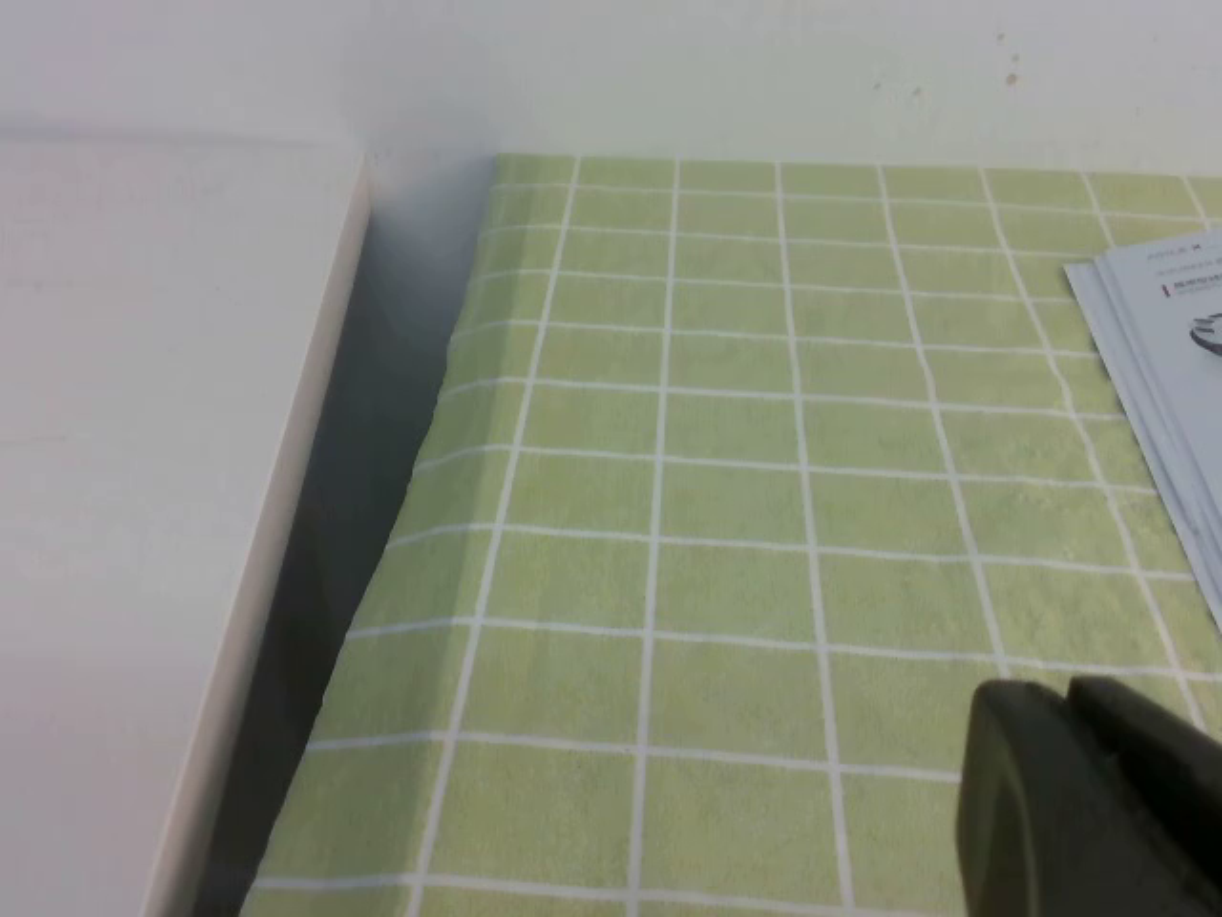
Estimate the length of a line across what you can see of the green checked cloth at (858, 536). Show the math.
True size ~ 25.0 cm
Edge pixels: (392, 536), (1173, 536)
Size in pixels = 1173 - 392 = 781 px
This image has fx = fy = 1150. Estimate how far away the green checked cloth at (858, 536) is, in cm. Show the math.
Distance from the camera = focal length * true size / size in pixels = 1150 * 25.0 / 781 = 36.8 cm
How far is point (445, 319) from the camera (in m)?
0.660
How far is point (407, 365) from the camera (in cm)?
68.3
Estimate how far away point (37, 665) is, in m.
0.330
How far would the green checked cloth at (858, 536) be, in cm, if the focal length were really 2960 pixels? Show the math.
Distance from the camera = focal length * true size / size in pixels = 2960 * 25.0 / 781 = 94.8 cm
